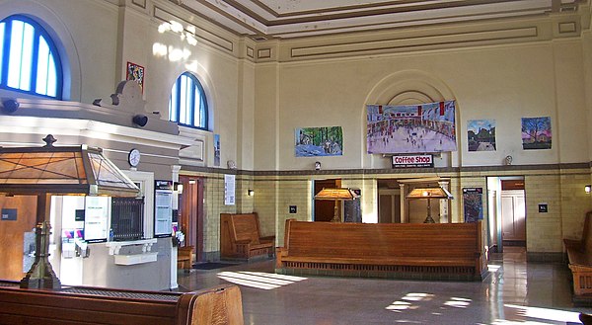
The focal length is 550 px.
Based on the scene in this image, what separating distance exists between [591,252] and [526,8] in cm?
604

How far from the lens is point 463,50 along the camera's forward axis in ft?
48.1

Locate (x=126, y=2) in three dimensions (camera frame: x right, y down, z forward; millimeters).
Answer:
(-3526, -3330, 11539)

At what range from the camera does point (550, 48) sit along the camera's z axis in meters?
13.9

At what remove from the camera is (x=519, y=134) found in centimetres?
1408

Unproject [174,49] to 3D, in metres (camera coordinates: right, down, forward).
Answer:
(-2.95, -2.73, 13.43)

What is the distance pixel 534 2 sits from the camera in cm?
1327

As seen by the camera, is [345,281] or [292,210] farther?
[292,210]

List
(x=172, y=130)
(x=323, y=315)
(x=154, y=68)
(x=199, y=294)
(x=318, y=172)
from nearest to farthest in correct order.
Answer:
(x=199, y=294), (x=323, y=315), (x=172, y=130), (x=154, y=68), (x=318, y=172)

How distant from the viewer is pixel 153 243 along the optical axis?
9.10 m

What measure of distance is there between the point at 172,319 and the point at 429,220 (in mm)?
8908

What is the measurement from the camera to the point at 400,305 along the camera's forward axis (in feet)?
26.6

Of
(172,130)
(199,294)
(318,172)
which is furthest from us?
(318,172)

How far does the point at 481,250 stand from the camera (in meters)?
10.6

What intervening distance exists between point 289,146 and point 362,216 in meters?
2.94

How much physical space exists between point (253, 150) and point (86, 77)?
629 cm

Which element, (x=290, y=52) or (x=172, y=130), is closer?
(x=172, y=130)

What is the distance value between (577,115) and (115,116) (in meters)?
10.9

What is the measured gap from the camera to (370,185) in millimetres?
15367

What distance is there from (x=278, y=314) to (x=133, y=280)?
2605 millimetres

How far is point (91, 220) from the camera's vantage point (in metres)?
8.02

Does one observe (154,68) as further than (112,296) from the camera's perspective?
Yes

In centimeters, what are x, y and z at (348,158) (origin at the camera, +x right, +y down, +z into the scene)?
(148, -11, 1553)
